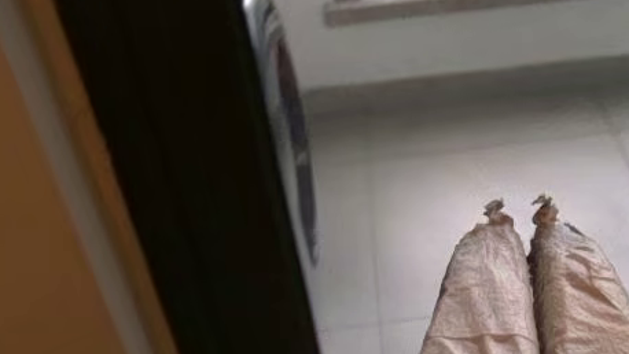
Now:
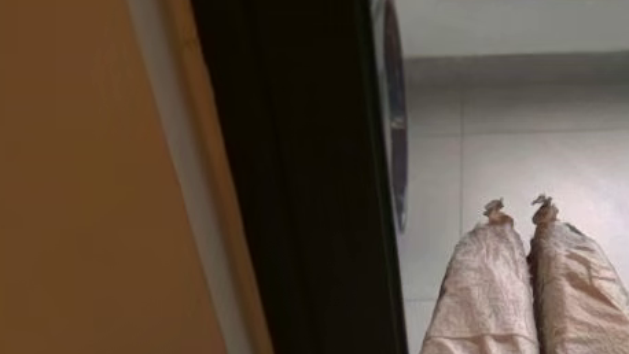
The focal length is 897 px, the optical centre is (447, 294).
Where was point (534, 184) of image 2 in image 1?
[444, 201]
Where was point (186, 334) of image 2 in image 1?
out of view
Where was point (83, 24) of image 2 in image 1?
out of view
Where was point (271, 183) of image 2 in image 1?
[177, 237]
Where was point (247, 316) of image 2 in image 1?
out of view
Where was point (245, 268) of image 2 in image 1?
[159, 321]
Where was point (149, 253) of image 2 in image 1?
[60, 318]
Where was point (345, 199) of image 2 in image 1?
[252, 246]
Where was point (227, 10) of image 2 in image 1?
[117, 76]
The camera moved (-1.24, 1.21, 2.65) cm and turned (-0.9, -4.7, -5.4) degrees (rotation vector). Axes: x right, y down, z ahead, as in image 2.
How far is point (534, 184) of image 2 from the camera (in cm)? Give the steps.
In image 1: (444, 201)
Lens distortion: small
Corrected for the turn = (444, 201) rotated by (0.9, 4.7, 5.4) degrees = (527, 190)
Shift in x = 527 - 534 = -7 px, too small to triangulate
Estimated depth ~ 188.6 cm
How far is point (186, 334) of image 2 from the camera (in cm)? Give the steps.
In image 1: out of view, so can't triangulate
Estimated depth ~ 64.3 cm
